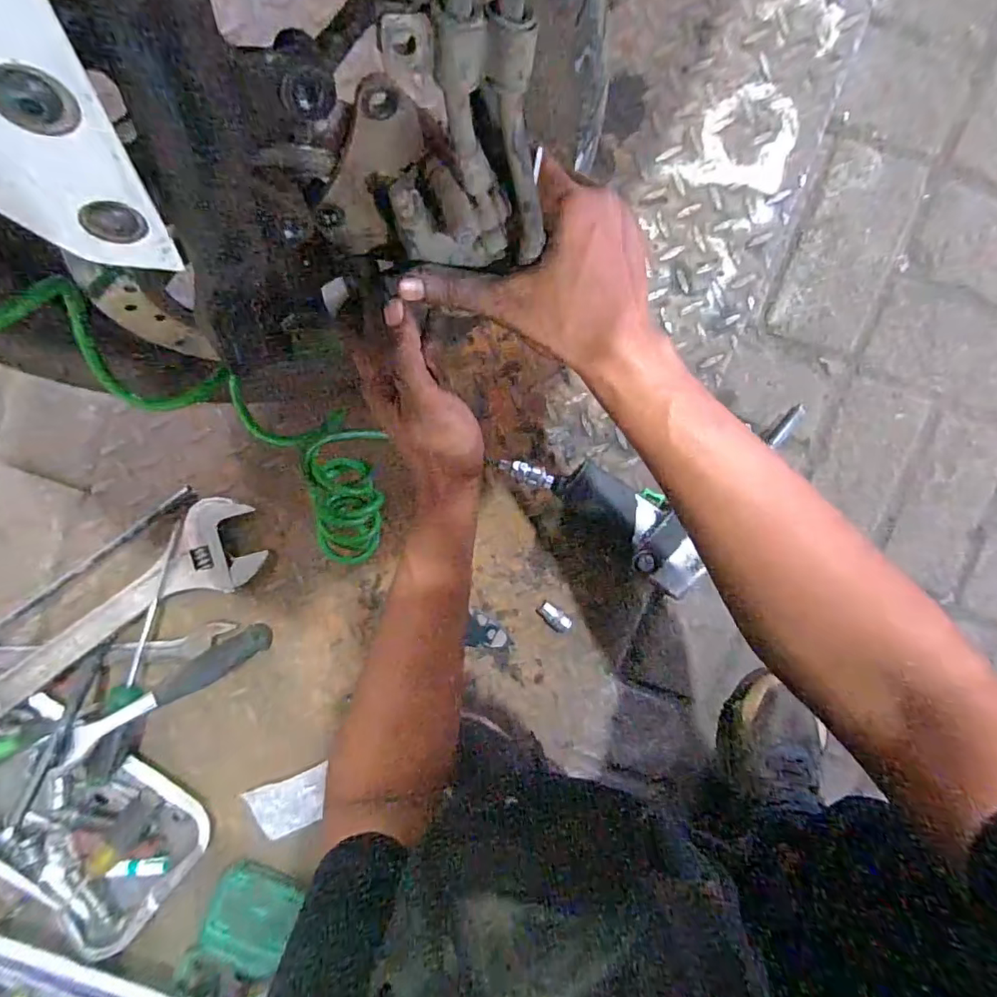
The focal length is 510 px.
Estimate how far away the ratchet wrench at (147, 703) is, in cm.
55.5
